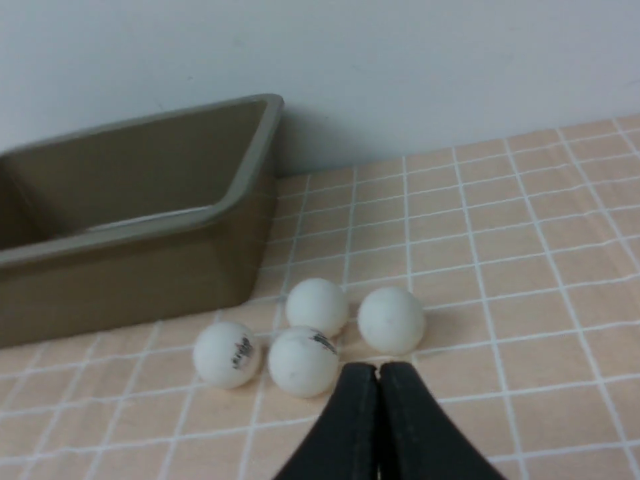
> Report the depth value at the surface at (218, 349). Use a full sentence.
The camera is separated from the surface at (218, 349) by 36.0 centimetres.
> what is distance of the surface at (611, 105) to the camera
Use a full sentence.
From where the picture was taken, the surface at (611, 105) is about 53.9 centimetres away.
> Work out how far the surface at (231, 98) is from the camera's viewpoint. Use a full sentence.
Along the camera's viewing axis, the surface at (231, 98) is 58.9 centimetres out.
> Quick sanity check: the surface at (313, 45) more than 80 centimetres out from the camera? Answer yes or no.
No.
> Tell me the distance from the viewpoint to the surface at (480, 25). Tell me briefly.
The depth at the surface at (480, 25) is 51.9 centimetres.
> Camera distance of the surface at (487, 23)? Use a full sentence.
The surface at (487, 23) lies at roughly 51.7 centimetres from the camera.
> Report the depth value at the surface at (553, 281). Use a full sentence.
The distance between the lens and the surface at (553, 281) is 37.8 centimetres.
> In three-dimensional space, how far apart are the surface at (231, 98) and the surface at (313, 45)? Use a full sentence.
The segment joining the surface at (231, 98) and the surface at (313, 45) has a length of 9.7 centimetres.
